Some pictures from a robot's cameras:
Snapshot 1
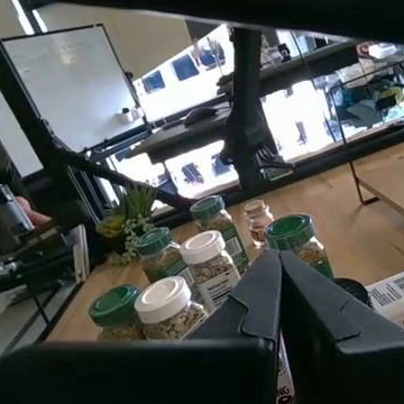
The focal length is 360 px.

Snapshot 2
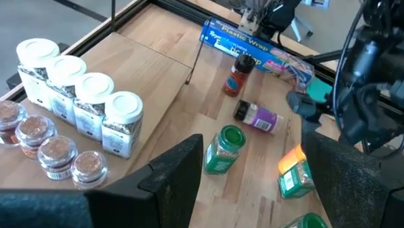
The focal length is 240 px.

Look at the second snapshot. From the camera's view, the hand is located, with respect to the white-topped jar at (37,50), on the right.
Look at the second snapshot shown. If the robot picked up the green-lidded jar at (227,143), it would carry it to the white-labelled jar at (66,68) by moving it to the left in the frame.
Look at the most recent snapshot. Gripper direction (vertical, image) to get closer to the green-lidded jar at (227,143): down.
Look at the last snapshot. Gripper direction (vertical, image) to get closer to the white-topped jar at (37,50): up.
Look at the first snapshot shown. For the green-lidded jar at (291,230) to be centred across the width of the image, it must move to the left.
